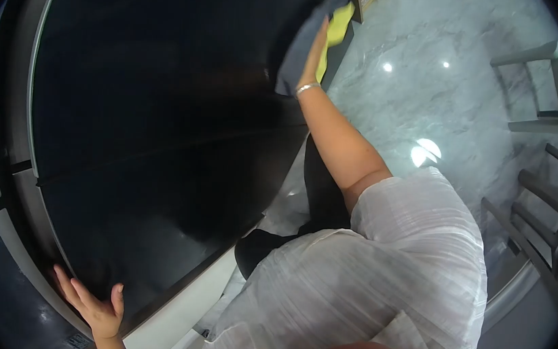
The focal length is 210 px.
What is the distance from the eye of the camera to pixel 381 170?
334 mm

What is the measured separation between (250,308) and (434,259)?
21.7cm

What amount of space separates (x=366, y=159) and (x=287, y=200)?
63.0cm

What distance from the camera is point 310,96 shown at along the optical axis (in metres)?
0.370

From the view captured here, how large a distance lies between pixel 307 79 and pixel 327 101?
0.181 ft

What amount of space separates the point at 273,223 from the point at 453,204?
0.884 m

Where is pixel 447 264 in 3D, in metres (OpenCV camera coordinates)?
(0.148, 0.078, 0.125)

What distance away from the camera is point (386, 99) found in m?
0.678

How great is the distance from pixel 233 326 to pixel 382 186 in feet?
0.918

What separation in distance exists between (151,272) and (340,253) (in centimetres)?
170.1

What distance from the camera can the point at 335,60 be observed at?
67.4 cm

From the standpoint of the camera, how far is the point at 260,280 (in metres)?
0.264

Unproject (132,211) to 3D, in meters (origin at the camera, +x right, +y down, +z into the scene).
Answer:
(-0.974, 0.243, 1.133)

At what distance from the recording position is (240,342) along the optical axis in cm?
19.0

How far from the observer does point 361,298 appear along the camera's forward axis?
159 mm

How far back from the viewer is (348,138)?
34.3cm

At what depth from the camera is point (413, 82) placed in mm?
611

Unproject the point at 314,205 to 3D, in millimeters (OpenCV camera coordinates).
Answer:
(94, 80, 542)
